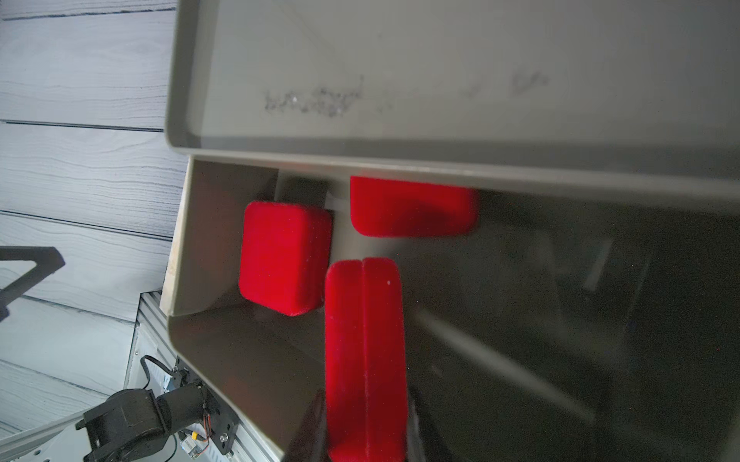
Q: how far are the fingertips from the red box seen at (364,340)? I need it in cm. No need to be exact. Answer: 4 centimeters
